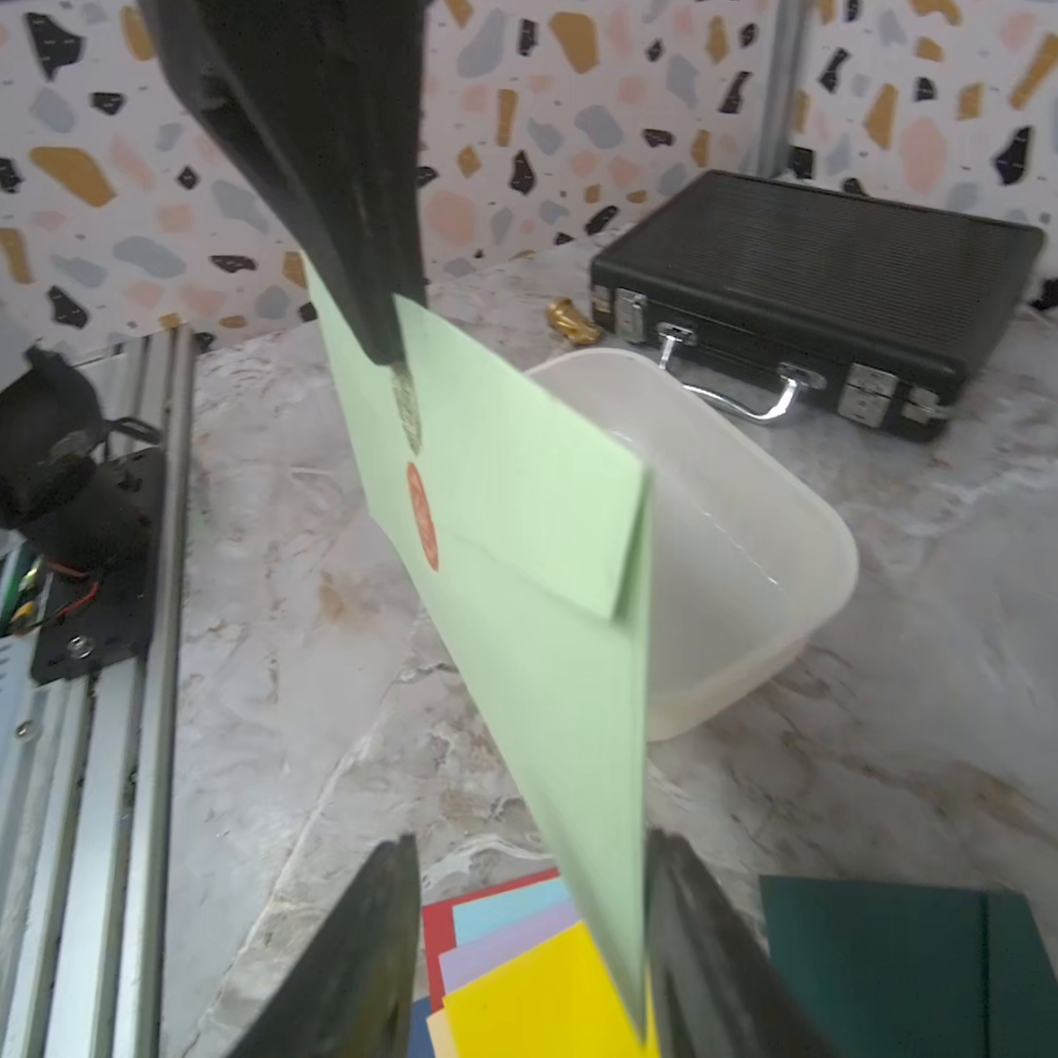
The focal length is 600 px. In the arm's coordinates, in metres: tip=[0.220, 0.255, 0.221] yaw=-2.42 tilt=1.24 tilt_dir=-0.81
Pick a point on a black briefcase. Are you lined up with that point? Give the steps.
Black briefcase: at (847, 300)
Where the gripper would land if lowered straight down: (588, 1040)
Offset right in the picture ≈ 0.206 m
Offset up in the picture ≈ 0.376 m
Picture right, in the arm's axes = (cos(yaw), sin(yaw)) = (cos(-2.42), sin(-2.42)) = (-0.751, -0.661)
Picture up, in the arm's axes = (-sin(yaw), cos(yaw)) = (0.661, -0.751)
Move = offset right × picture right + offset up × picture up = 0.206 × (-0.751, -0.661) + 0.376 × (0.661, -0.751) = (0.094, -0.419) m
Goal = tip + move = (0.220, 0.255) + (0.094, -0.419) = (0.314, -0.164) m
Length of the move = √(0.094² + (-0.419)²) = 0.429 m
Lined up (within 0.02 m)? 0.429 ≥ 0.02, so no
